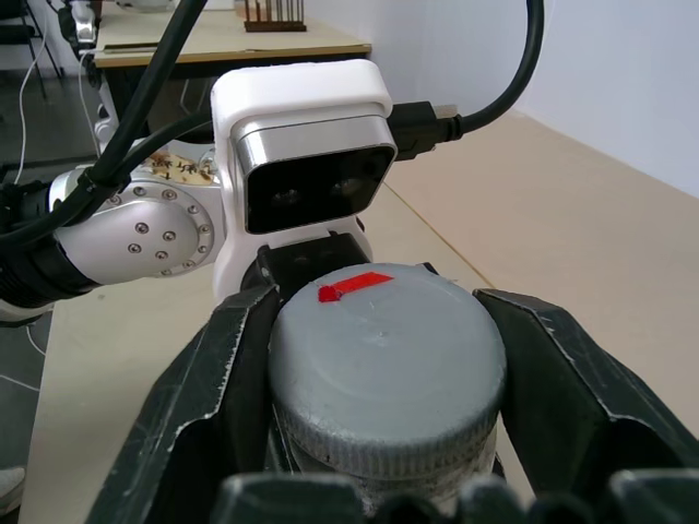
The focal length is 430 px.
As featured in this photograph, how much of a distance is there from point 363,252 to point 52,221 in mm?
122

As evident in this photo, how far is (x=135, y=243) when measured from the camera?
20.7 cm

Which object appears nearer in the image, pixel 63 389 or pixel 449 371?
pixel 449 371

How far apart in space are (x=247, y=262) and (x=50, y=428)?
0.246 metres

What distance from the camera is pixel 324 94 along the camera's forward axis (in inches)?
4.47

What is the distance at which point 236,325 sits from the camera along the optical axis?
0.244 feet

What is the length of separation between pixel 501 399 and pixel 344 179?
0.076m

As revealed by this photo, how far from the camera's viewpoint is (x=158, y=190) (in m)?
0.196

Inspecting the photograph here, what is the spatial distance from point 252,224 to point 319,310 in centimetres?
5.1

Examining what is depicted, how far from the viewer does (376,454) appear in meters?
0.070

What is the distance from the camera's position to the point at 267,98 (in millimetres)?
110

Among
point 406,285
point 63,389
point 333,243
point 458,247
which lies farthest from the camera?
point 458,247

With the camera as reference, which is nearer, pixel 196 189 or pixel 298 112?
pixel 298 112

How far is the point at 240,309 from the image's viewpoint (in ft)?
0.262

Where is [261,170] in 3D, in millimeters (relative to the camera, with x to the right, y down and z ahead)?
(-21, -23, 111)

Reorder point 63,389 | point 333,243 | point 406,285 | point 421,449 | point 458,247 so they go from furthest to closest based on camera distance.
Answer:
point 458,247, point 63,389, point 333,243, point 406,285, point 421,449

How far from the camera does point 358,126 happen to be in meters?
0.117

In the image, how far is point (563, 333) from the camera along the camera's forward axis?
0.235 ft

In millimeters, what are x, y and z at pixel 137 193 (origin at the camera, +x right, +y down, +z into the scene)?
(-93, -30, 194)

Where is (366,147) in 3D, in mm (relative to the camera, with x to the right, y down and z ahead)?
(6, -30, 117)

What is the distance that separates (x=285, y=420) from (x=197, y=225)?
152 millimetres

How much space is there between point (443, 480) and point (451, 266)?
382 mm

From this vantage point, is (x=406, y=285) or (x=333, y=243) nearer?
(x=406, y=285)
